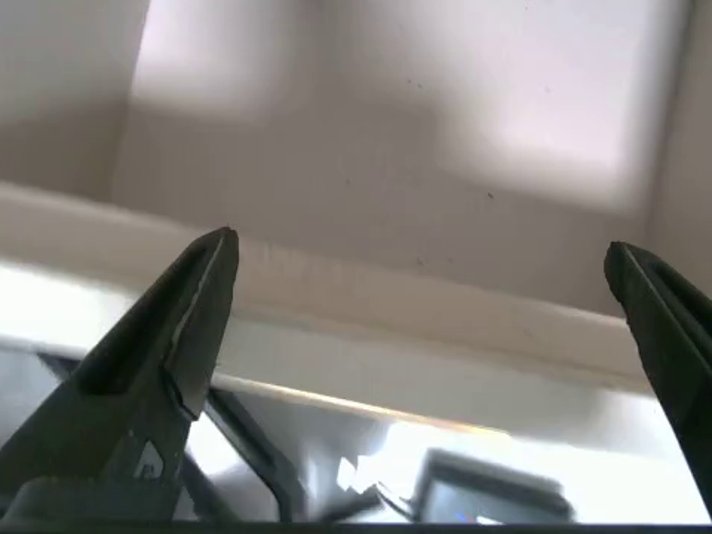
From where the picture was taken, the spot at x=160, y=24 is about 289mm away.
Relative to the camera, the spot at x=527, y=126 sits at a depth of 294mm.
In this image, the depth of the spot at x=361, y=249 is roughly 296mm.
